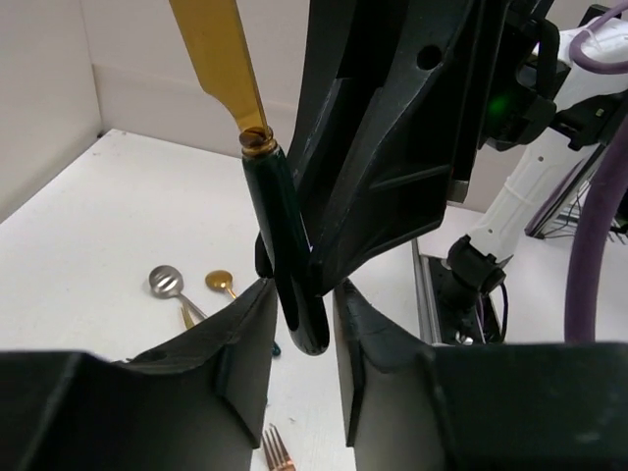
1. does the camera sit more than 30cm from the spot at pixel (35, 236)
A) Yes B) No
A) Yes
2. Which one is less deep in the scene, the spot at pixel (254, 418) or the spot at pixel (497, 160)?
A) the spot at pixel (254, 418) B) the spot at pixel (497, 160)
A) the spot at pixel (254, 418)
3. what is distance of the spot at pixel (309, 165) to the camera
A) 12.0cm B) 57.9cm C) 26.4cm
A) 12.0cm
4. Between the spot at pixel (424, 32) and the spot at pixel (610, 136), which is nearer the lens?
A) the spot at pixel (424, 32) B) the spot at pixel (610, 136)
A) the spot at pixel (424, 32)
5. If you measured straight from the spot at pixel (497, 160) to the spot at pixel (35, 236) with a ruler, what would you get?
A) 186.5cm B) 86.9cm
B) 86.9cm
6. The spot at pixel (398, 48) closer than 8cm to the lens?
A) No B) Yes
A) No
